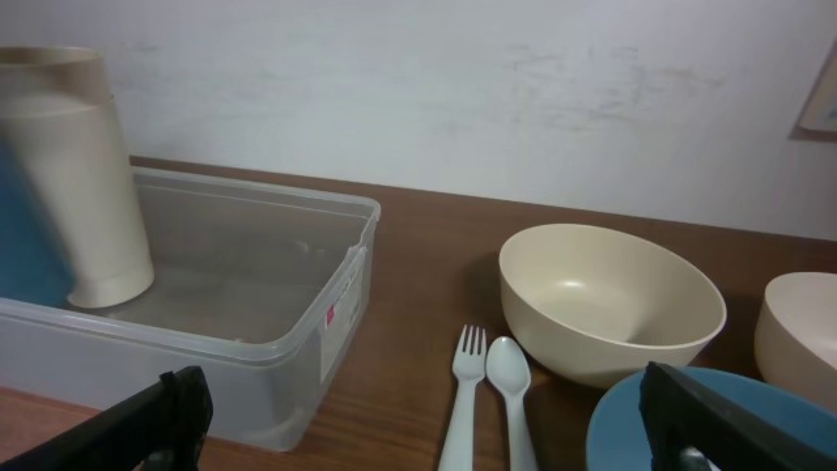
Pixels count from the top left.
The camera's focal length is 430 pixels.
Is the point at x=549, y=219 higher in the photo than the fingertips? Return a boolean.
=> True.
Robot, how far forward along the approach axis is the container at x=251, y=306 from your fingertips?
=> ~0.247 meters.
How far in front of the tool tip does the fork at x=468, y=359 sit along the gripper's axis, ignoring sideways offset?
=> ~0.188 meters.
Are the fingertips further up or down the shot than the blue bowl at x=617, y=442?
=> Up.
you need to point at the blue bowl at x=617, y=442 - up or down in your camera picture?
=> Down.
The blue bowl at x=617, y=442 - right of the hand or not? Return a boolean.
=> True
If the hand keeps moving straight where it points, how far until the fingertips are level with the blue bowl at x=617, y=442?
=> ~0.089 meters.
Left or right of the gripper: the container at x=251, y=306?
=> Left.
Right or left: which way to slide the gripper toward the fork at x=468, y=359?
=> Right.
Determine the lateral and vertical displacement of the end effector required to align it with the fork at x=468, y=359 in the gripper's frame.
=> Right 0.041 meters and down 0.154 meters.
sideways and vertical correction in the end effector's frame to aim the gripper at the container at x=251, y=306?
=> Left 0.149 meters and down 0.147 meters.
